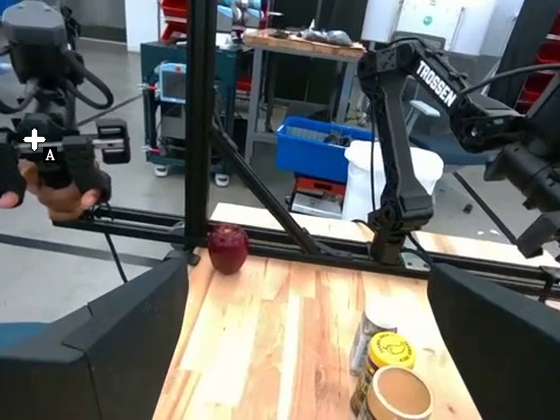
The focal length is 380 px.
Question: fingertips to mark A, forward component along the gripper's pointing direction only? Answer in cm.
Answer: 26.4 cm

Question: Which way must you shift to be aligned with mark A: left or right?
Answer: Left

